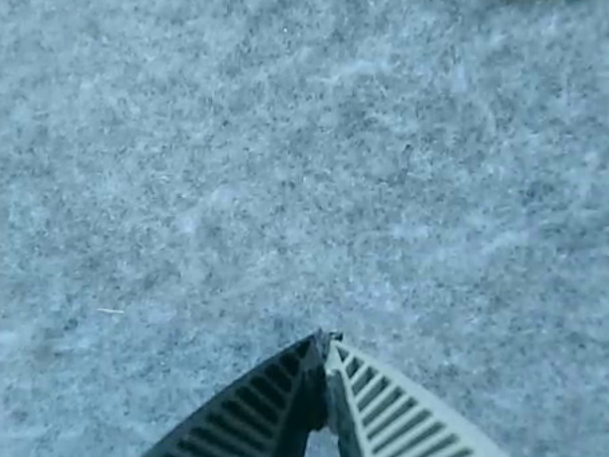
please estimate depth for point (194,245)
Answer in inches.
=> 5.7 in
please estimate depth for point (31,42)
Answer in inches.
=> 6.3 in
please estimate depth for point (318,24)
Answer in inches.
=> 5.5 in
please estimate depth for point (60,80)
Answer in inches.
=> 6.2 in
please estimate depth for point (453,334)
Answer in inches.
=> 4.9 in
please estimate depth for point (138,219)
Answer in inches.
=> 5.8 in
